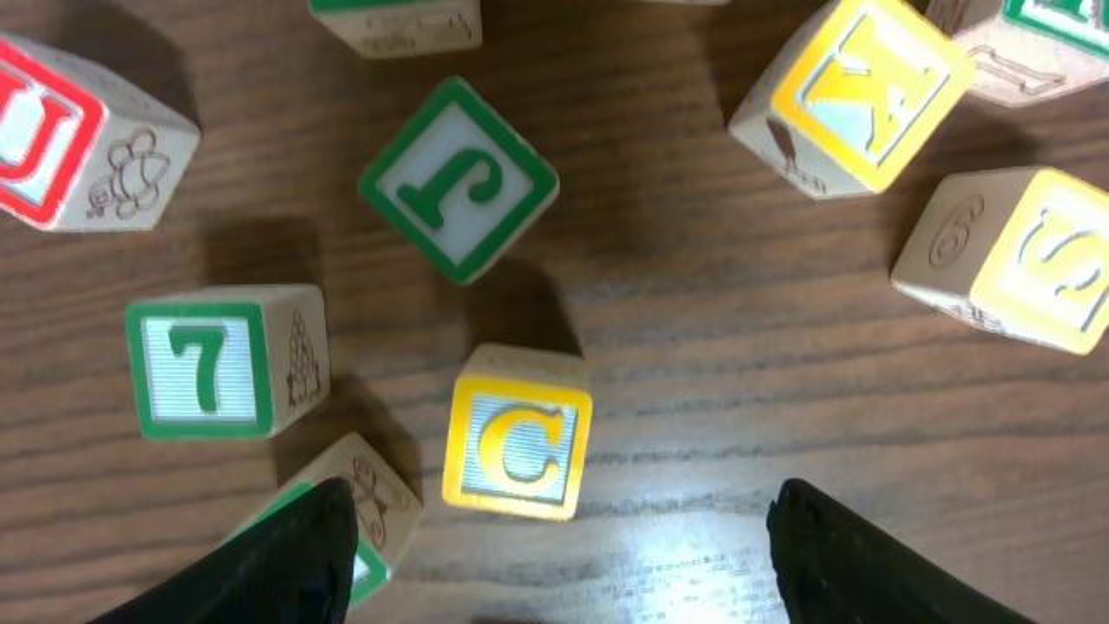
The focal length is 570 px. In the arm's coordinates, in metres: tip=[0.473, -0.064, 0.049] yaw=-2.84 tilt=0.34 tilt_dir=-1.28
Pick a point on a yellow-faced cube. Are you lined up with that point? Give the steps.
Yellow-faced cube: pixel (522, 413)
Going straight down, the gripper lands at: (553, 456)
Offset right in the image ≈ -0.007 m
Offset up in the image ≈ 0.009 m
Image right, in the arm's axes = (cos(yaw), sin(yaw)) = (cos(-2.84), sin(-2.84)) = (-0.955, -0.297)
Image up, in the arm's axes = (-sin(yaw), cos(yaw)) = (0.297, -0.955)
Move = offset right × image right + offset up × image up = -0.007 × (-0.955, -0.297) + 0.009 × (0.297, -0.955) = (0.009, -0.007) m
New position = tip + move = (0.473, -0.064) + (0.009, -0.007) = (0.482, -0.071) m
Length of the move = √(0.009² + (-0.007)²) = 0.011 m
Lined up (within 0.02 m)? 0.011 < 0.02, so yes
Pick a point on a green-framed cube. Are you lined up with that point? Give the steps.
Green-framed cube: pixel (460, 182)
Going straight down, the gripper lands at: (553, 456)
Offset right in the image ≈ -0.019 m
Offset up in the image ≈ 0.057 m
Image right, in the arm's axes = (cos(yaw), sin(yaw)) = (cos(-2.84), sin(-2.84)) = (-0.955, -0.297)
Image up, in the arm's axes = (-sin(yaw), cos(yaw)) = (0.297, -0.955)
Move = offset right × image right + offset up × image up = -0.019 × (-0.955, -0.297) + 0.057 × (0.297, -0.955) = (0.035, -0.049) m
New position = tip + move = (0.473, -0.064) + (0.035, -0.049) = (0.508, -0.113) m
Length of the move = √(0.035² + (-0.049)²) = 0.060 m
Lined up (within 0.02 m)? 0.060 ≥ 0.02, so no
